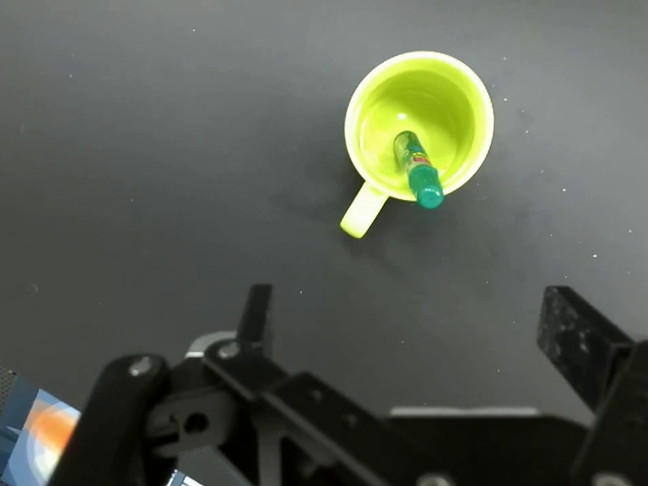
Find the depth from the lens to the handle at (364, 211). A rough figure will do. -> 32 centimetres or so.
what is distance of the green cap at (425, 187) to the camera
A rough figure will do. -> About 27 centimetres from the camera.
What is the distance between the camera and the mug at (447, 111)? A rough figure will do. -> Maybe 37 centimetres.
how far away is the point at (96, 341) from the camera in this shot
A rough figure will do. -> About 43 centimetres from the camera.
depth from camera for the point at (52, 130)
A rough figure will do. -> About 41 centimetres from the camera.
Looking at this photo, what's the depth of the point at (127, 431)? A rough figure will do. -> Roughly 9 centimetres from the viewpoint.
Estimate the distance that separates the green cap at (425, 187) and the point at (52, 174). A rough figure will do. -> Best guess: 32 centimetres.
